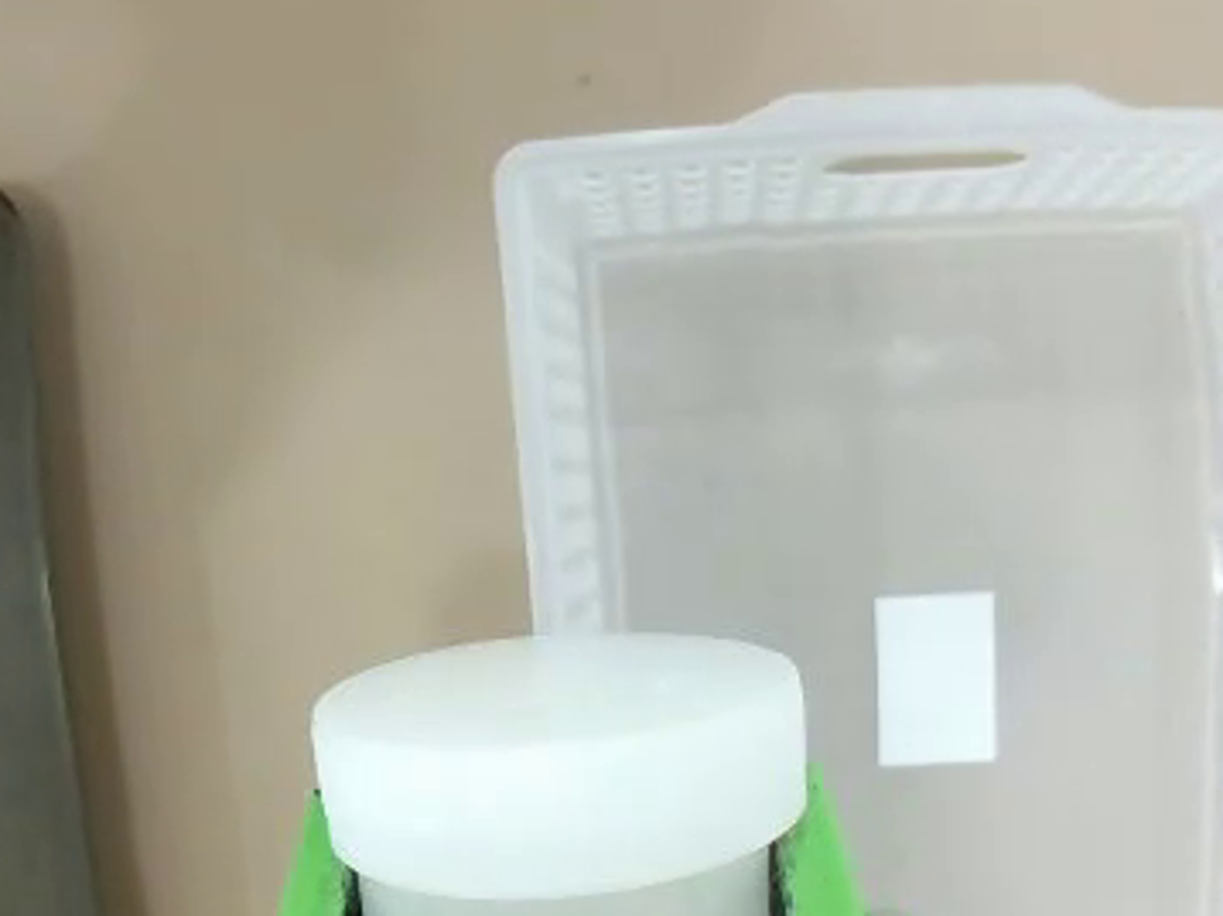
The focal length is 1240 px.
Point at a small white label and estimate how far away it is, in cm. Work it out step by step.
Location: (937, 678)
Edge pixels: (936, 596), (936, 763)
Apparent span = 763 - 596 = 167 px
Physical span ≈ 5.1 cm
Depth = focal length × physical span / apparent span = 1240 × 5.1 / 167 = 37.9 cm
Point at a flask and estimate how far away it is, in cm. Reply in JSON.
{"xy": [551, 784], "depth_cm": 11.7}
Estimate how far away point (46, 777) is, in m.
0.386
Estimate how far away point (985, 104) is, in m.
0.272
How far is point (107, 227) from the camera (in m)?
0.373
